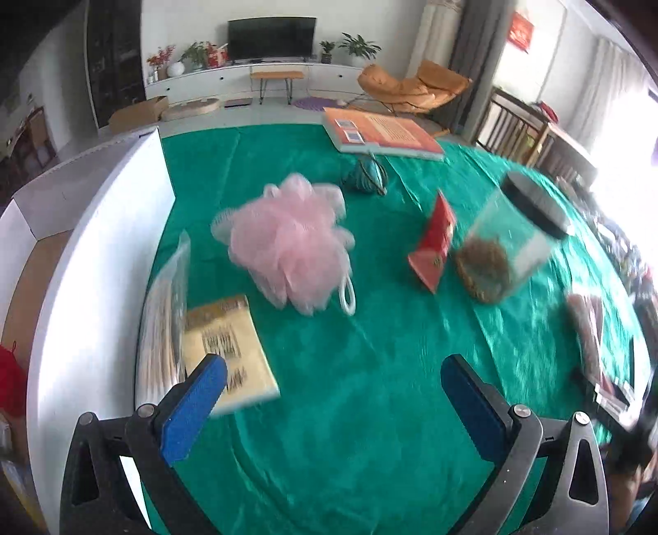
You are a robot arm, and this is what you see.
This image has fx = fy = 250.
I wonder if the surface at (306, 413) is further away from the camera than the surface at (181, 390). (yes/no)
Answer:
yes
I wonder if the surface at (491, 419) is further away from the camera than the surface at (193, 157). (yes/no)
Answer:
no
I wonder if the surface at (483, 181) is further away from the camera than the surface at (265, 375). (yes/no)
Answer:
yes
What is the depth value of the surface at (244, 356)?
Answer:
~15.9 cm
